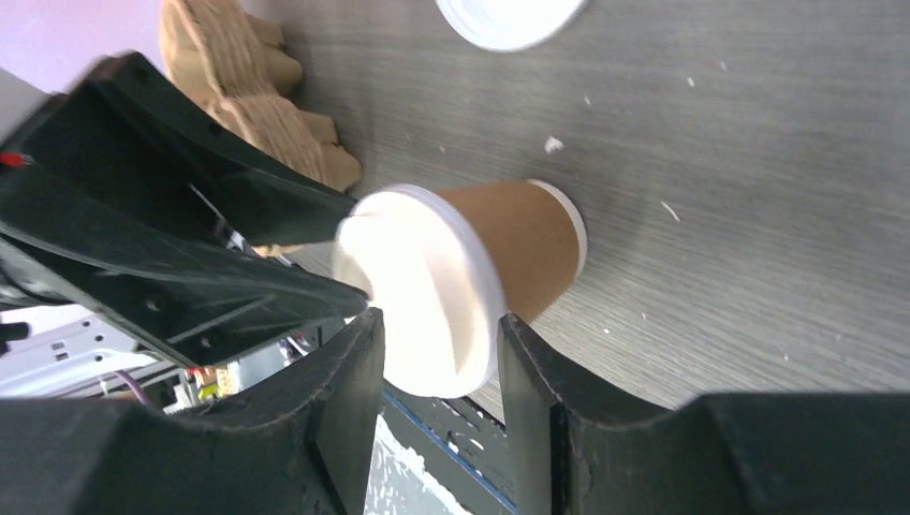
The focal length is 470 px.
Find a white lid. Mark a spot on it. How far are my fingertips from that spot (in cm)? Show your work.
Where the fingertips would meet: pixel (439, 319), depth ≈ 14.9 cm
White lid: pixel (412, 256), depth ≈ 16.3 cm
Ahead = object depth - fingertip depth = 16.3 - 14.9 = 1.4 cm
Right of the fingertips ≈ -1.0 cm
Down from the fingertips ≈ -2.0 cm
Total distance = √(ahead² + right² + down²) = √(1.4² + (-1.0)² + (-2.0)²) = 2.6 cm
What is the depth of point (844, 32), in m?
0.140
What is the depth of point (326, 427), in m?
0.076
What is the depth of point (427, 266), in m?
0.159
